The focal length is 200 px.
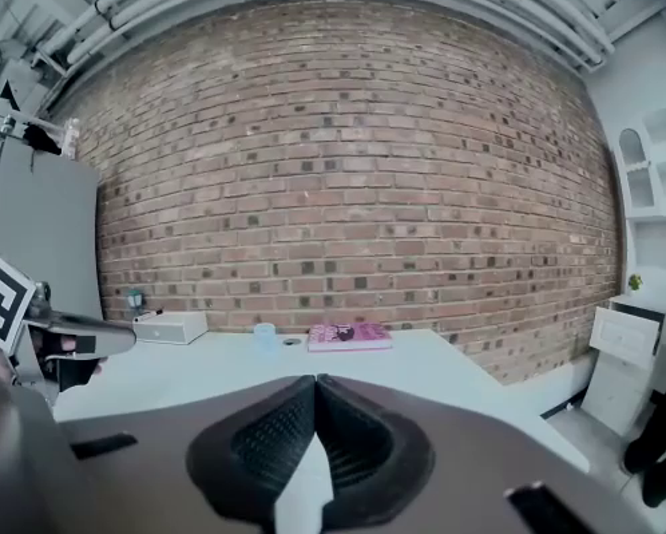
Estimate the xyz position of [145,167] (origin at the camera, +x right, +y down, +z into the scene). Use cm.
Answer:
(-80.1, -44.6, 62.3)

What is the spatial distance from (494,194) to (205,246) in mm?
1139

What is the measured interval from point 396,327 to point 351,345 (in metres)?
0.245

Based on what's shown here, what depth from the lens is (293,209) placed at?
26.11 inches

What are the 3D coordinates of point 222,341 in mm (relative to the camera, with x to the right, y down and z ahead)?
(-362, 247, 583)

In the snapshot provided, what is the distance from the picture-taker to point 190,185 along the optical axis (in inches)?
25.21

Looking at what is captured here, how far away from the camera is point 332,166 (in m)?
0.660

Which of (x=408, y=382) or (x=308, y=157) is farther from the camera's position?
(x=308, y=157)

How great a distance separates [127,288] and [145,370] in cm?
55.1

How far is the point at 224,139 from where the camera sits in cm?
63.6

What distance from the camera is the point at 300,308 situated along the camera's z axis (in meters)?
0.683

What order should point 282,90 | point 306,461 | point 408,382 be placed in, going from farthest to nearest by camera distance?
point 282,90 > point 408,382 > point 306,461

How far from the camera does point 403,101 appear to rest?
2.147ft

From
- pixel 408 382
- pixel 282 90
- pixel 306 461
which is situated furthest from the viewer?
pixel 282 90

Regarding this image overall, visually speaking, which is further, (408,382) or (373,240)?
(373,240)

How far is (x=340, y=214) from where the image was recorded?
67.1cm

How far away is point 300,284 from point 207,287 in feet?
1.154

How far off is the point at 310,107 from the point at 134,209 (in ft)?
2.770

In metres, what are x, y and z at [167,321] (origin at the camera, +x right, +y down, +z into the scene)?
(-0.552, 0.180, 0.538)

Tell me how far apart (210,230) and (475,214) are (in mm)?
990

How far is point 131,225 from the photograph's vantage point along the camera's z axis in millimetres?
634

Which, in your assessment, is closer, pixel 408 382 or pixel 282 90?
pixel 408 382

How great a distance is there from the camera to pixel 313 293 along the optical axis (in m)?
0.682
